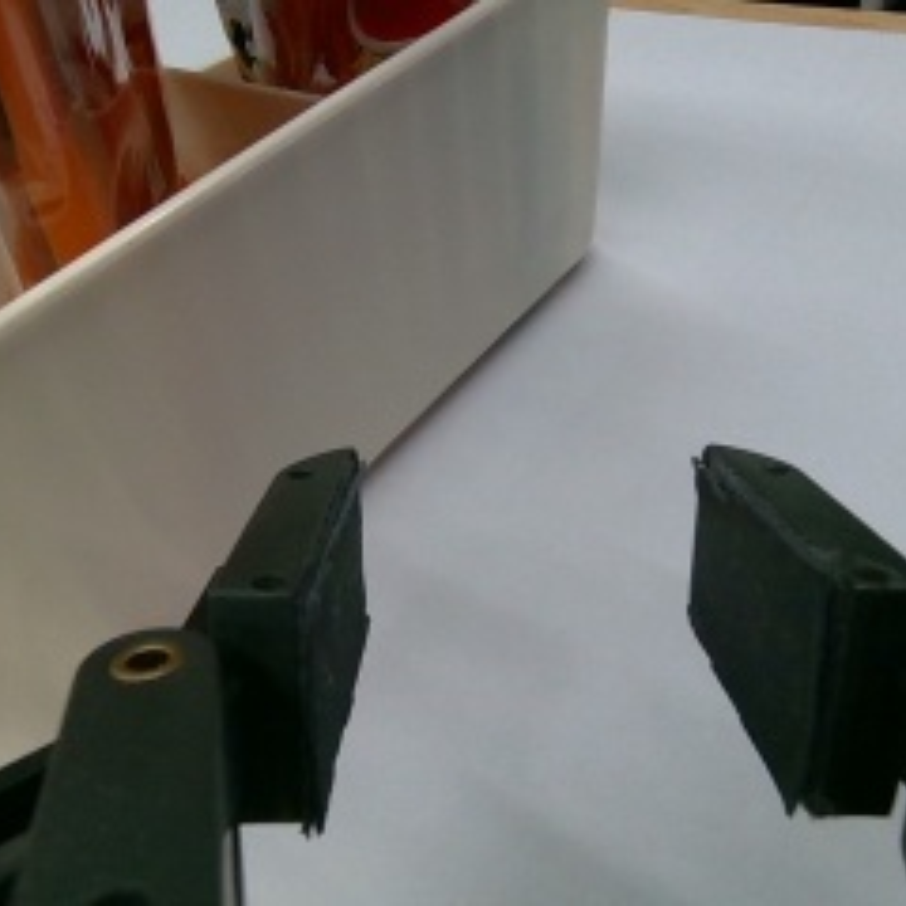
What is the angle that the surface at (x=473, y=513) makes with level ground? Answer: roughly 0°
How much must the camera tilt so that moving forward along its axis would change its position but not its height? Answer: roughly 46°
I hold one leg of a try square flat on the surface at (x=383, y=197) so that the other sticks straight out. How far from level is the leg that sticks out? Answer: roughly 4°
